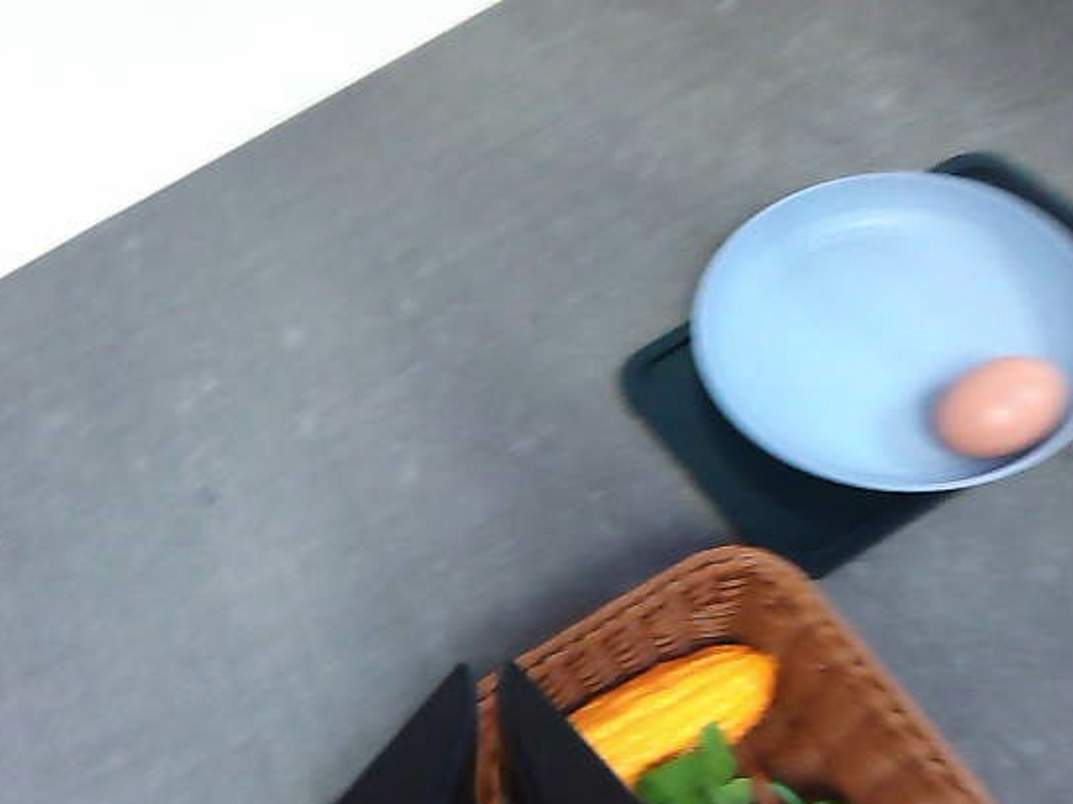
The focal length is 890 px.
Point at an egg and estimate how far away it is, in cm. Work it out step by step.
Location: (1005, 403)
Edge pixels: (987, 362), (1017, 451)
Span in the image = √((1017 − 987)² + (451 − 362)²) = 94 px
Actual span ≈ 4.9 cm
Distance from the camera = focal length × actual span / span in the image = 890 × 4.9 / 94 = 46.4 cm
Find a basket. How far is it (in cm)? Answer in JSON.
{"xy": [842, 732], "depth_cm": 38.9}
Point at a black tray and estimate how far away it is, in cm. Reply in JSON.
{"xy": [816, 521], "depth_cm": 46.7}
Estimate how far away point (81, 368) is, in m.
0.646
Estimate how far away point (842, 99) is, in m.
0.605
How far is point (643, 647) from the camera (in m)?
0.417
